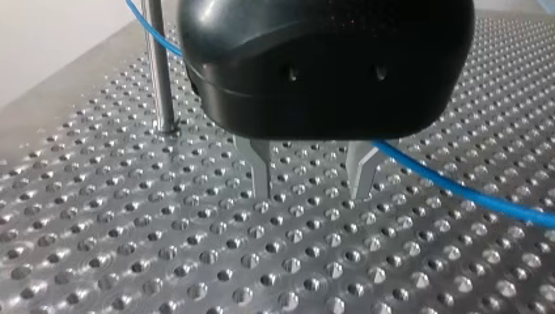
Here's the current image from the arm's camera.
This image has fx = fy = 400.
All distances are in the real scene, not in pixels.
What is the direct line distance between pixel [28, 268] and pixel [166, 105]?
138 mm
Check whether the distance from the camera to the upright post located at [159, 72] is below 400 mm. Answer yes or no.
Yes
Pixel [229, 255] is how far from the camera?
194 mm
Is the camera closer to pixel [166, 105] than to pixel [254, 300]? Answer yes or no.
No
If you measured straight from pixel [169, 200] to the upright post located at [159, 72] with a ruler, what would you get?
93 mm
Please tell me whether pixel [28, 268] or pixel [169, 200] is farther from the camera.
Pixel [169, 200]
